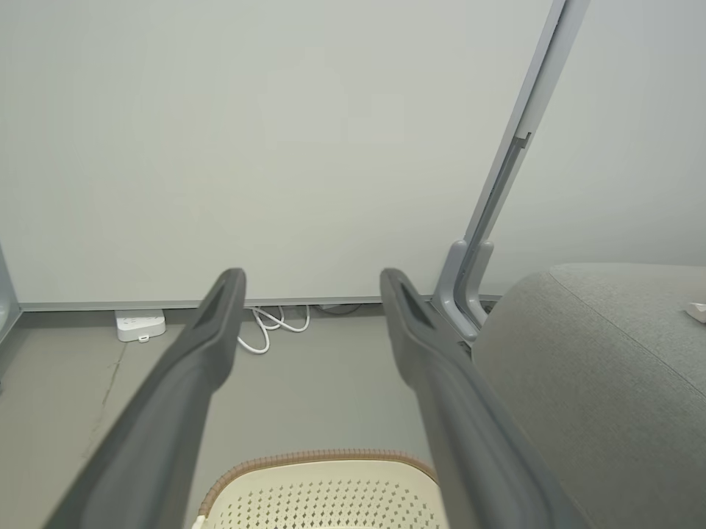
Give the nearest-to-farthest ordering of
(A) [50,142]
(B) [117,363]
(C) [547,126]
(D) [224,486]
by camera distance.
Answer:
1. (D) [224,486]
2. (A) [50,142]
3. (B) [117,363]
4. (C) [547,126]

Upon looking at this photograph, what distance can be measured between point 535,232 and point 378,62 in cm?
59.7

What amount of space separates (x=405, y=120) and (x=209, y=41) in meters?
0.362

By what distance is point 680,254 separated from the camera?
116.0 centimetres

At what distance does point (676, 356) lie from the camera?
1.407ft

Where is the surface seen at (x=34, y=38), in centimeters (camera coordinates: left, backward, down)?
(44.5, -44.0, -31.7)

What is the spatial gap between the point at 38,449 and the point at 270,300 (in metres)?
0.466

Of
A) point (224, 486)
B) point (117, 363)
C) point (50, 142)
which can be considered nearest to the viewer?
point (224, 486)

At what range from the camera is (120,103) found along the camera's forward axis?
518mm

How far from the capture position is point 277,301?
0.811 m

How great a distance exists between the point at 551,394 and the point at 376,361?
0.373 meters

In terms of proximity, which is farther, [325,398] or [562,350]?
[325,398]

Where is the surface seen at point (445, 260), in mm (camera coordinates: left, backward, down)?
(-226, -902, -10)

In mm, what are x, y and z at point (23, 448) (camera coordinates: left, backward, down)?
(497, -493, 281)

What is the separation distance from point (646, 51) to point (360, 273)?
0.750 meters

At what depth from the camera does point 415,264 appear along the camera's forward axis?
87.7cm

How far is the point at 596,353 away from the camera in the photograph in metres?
0.482

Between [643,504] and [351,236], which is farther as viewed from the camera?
[351,236]

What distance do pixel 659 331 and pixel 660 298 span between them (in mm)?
85

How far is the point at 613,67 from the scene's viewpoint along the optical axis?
2.430ft

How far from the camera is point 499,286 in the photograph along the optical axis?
1.019 metres

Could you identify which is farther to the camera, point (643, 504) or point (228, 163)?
point (228, 163)

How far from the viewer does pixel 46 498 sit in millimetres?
449
